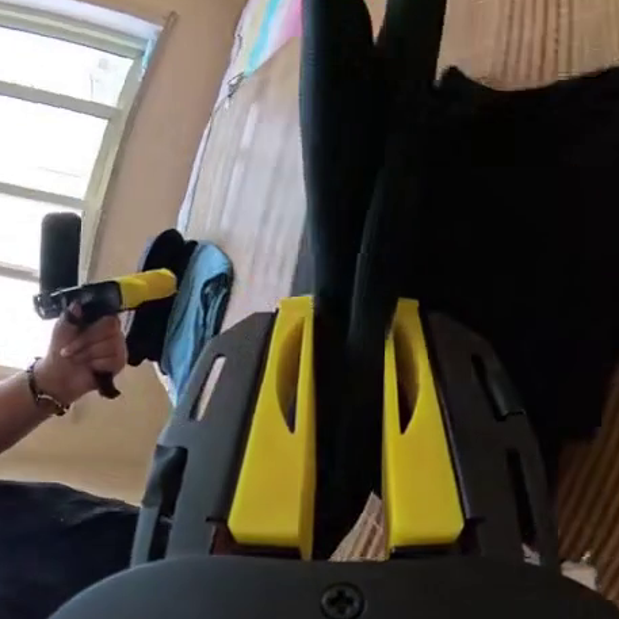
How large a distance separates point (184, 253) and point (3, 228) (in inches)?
52.99

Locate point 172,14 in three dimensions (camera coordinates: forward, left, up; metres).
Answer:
(1.427, 0.677, 1.397)

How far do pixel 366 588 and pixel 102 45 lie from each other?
2.289 m

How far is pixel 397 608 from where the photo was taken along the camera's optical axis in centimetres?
4.2

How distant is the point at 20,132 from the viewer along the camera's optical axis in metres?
1.440

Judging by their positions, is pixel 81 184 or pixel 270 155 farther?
pixel 81 184

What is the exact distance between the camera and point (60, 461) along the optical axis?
63.35 inches

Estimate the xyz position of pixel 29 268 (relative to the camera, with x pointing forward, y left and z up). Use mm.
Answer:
(1565, 1370, 196)

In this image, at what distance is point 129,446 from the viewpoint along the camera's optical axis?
1.751 metres

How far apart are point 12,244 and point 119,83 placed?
0.966 meters

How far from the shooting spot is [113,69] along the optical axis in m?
1.593

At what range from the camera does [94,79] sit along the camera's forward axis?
155.9 cm

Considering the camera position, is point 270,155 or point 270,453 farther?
point 270,155

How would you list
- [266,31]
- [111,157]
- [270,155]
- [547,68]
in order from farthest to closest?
[111,157] > [266,31] > [270,155] > [547,68]

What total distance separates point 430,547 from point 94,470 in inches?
84.20

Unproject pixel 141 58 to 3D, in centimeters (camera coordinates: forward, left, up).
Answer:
(159.9, 88.1, 127.3)

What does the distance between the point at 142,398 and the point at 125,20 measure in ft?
6.053

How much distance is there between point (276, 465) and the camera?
0.071m

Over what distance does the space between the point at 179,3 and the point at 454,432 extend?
2126 millimetres

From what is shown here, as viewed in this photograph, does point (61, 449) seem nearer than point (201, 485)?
No

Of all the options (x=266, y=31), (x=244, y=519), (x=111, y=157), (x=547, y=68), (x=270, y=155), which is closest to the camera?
(x=244, y=519)

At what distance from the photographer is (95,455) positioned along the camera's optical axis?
1.682 meters

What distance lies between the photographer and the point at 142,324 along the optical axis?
895 millimetres
